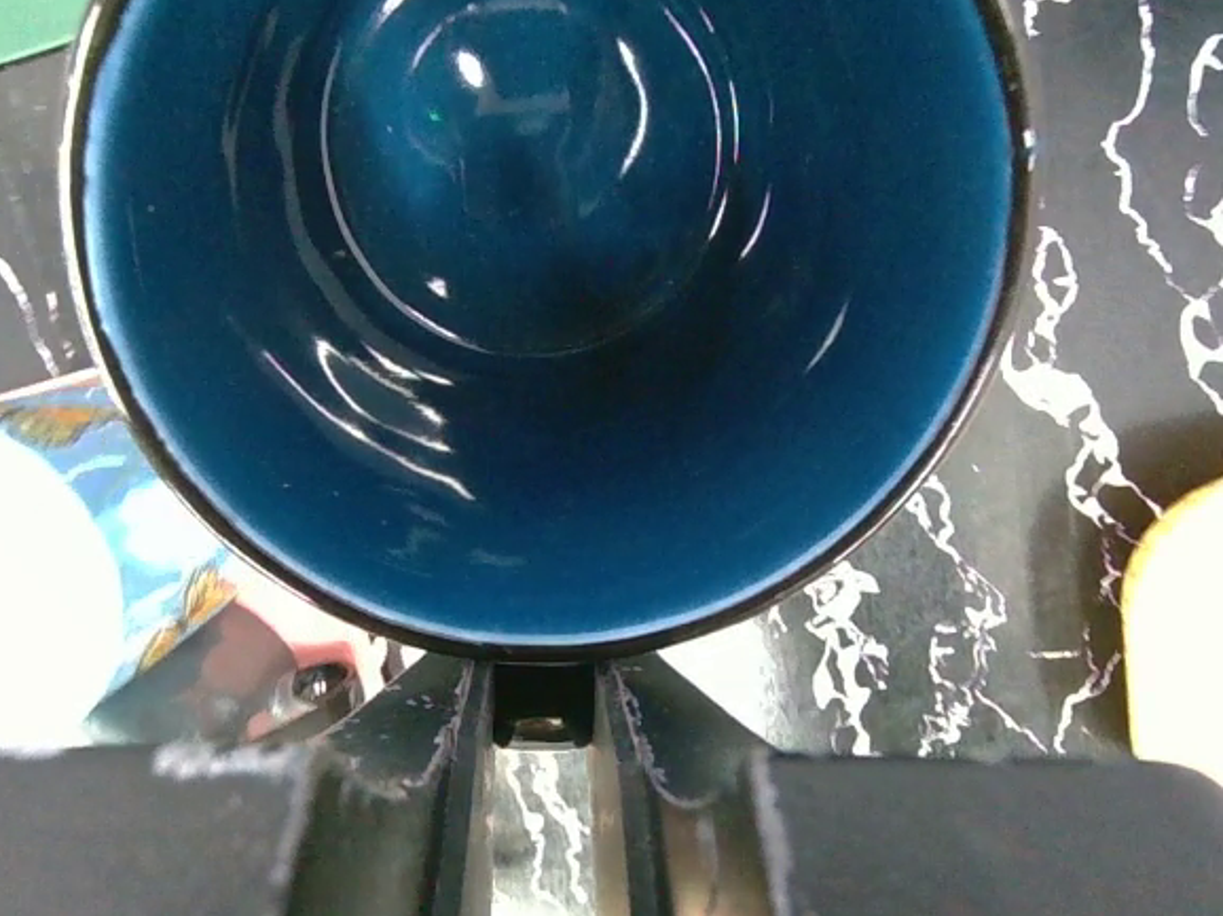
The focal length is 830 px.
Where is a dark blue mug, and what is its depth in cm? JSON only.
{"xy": [542, 314], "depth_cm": 15.4}
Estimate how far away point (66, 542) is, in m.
0.190
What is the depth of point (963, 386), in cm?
9.4
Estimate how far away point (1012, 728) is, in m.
0.300
